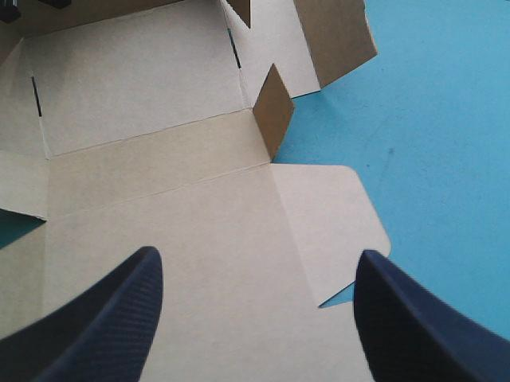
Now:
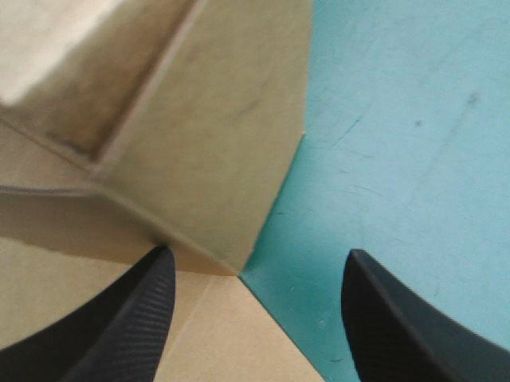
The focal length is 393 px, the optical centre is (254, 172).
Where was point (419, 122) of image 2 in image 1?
[368, 165]
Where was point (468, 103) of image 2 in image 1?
[390, 152]
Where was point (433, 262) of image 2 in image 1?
[396, 226]
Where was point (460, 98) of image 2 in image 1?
[386, 150]
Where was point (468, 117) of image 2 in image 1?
[392, 158]
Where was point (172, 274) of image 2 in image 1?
on the gripper
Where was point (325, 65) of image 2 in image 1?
[315, 144]
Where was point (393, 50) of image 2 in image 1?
[347, 133]
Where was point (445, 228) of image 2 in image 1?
[397, 209]
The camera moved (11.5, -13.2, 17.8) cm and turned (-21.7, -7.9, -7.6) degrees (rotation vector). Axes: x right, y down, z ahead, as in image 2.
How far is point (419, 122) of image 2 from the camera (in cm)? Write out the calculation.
Match in image 1: (368, 165)
Lens distortion: small
With the camera's turn undone = (368, 165) rotated by (21.7, 7.9, 7.6) degrees = (452, 25)
Disparity in y = 25 − 122 = -97 px
Pixels from centre = 25 − 172 = -147 px
Depth = (focal length × move down − pixels from centre × move ahead) / disparity = (393 × (-13.2) − (-147) × 17.8) / (-97) = (-5187.6 − (-2616.6)) / (-97) = -2571 / (-97) = 26.5 cm
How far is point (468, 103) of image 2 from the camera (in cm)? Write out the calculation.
Match in image 1: (390, 152)
Lens distortion: small
With the camera's turn undone = (390, 152) rotated by (21.7, 7.9, 7.6) degrees = (483, 12)
Disparity in y = 12 − 103 = -91 px
Pixels from centre = 12 − 172 = -160 px
Depth = (focal length × move down − pixels from centre × move ahead) / disparity = (393 × (-13.2) − (-160) × 17.8) / (-91) = (-5187.6 − (-2848)) / (-91) = -2339.6 / (-91) = 25.7 cm
